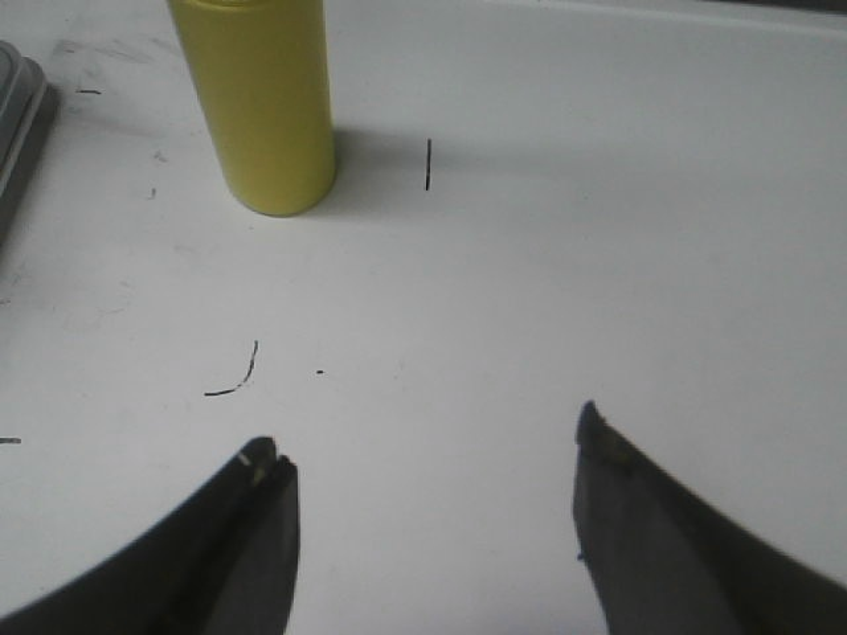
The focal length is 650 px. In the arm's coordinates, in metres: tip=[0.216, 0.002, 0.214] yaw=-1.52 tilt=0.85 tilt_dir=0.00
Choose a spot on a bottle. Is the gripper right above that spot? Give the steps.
Bottle: at (254, 52)
Where the gripper would land: (413, 584)
Error right in the picture ≈ -0.065 m
Error up in the picture ≈ 0.188 m
Picture right, in the arm's axes = (cos(yaw), sin(yaw)) = (cos(-1.52), sin(-1.52)) = (0.051, -0.999)
Picture up, in the arm's axes = (-sin(yaw), cos(yaw)) = (0.999, 0.051)
Move = error right · picture right + error up · picture up = -0.065 · (0.051, -0.999) + 0.188 · (0.999, 0.051) = (0.184, 0.075) m
New position = tip + move = (0.216, 0.002) + (0.184, 0.075) = (0.400, 0.077) m
Distance to move = √(0.184² + 0.075²) = 0.199 m
Lined up (within 0.02 m)? 0.199 ≥ 0.02, so no
